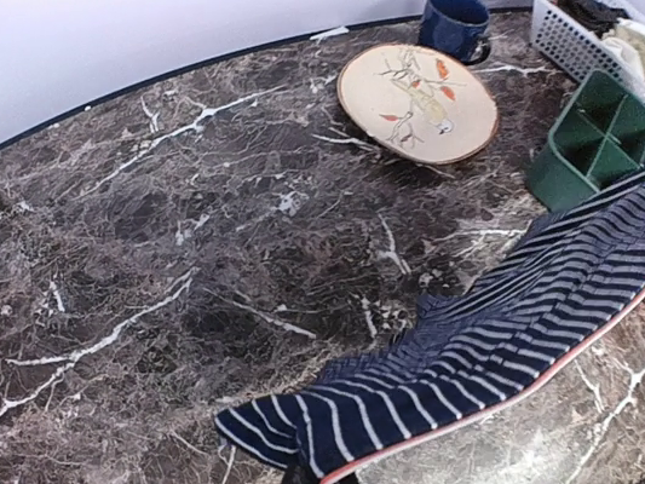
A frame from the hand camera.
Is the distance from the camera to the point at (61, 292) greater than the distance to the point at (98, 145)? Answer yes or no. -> no
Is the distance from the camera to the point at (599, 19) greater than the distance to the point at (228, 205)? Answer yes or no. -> yes
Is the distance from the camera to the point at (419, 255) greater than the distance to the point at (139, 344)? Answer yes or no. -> yes
